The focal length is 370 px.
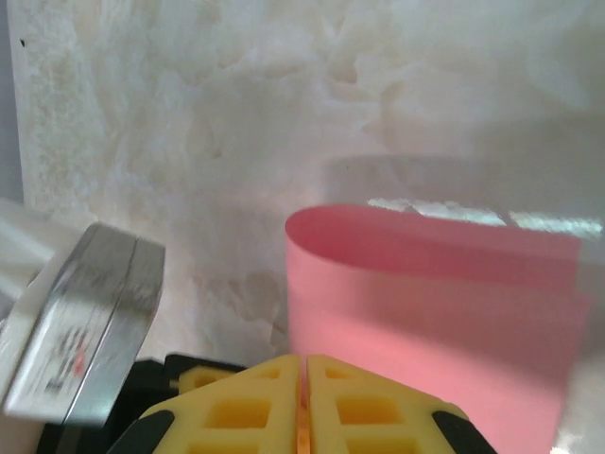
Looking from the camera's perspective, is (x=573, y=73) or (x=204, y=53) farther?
(x=204, y=53)

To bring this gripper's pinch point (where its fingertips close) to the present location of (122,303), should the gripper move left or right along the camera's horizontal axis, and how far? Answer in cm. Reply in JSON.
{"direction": "left", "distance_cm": 4.1}

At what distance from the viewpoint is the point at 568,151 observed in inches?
3.72

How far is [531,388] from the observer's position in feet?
0.329

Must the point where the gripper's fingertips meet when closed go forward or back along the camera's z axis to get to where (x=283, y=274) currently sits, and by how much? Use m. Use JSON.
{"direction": "forward", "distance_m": 0.075}

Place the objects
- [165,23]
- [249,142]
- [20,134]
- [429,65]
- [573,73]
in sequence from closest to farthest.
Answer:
[573,73], [429,65], [249,142], [165,23], [20,134]

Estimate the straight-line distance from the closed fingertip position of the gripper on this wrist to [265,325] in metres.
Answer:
0.090

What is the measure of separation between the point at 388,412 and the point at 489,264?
0.061 meters

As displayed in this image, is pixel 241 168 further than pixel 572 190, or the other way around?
pixel 241 168

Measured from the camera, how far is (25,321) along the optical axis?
0.079 meters

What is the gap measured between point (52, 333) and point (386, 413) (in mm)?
71

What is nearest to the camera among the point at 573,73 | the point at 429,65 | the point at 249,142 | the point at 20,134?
the point at 573,73

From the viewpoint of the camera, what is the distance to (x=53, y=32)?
364 millimetres

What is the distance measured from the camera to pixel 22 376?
7.9cm

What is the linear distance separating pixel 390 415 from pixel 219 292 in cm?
15.0

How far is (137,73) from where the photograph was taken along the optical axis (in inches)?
9.81

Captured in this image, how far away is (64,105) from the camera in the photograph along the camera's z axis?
35.9 centimetres

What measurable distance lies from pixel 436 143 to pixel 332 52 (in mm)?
56

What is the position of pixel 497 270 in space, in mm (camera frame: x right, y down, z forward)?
(57, 12, 107)

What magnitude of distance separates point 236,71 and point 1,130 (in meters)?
0.518

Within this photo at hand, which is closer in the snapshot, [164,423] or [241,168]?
[164,423]

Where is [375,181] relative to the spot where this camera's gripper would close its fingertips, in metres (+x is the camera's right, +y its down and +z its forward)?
(0.025, -0.053, 0.040)

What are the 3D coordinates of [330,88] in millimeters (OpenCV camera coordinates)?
(11, -55, 143)

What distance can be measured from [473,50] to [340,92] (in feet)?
0.157

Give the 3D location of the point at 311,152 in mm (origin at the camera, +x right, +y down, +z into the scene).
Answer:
(4, -32, 152)

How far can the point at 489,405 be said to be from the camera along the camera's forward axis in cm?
10.7

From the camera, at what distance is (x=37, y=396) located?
3.18 inches
